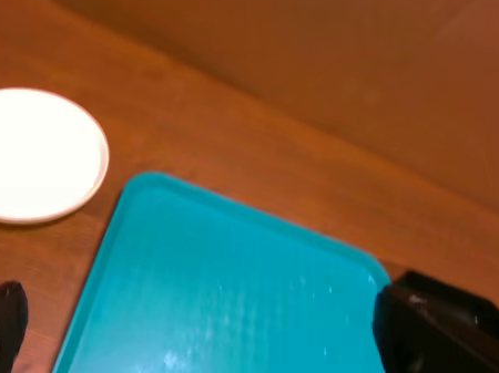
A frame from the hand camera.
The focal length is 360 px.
**how far ahead of the gripper tips is the white plate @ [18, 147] along its axis
(in centimeters) Digits only.**
33.5

**Forward distance along the tool axis, fingertips to the tray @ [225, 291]? (in centimeters) Digits only.**
25.8

**How far do I shift left or right to line up with the white plate? (in centimeters) Digits only. Count right as positive.**
-22.3

**gripper has to go left to reach the tray?**
Nope.

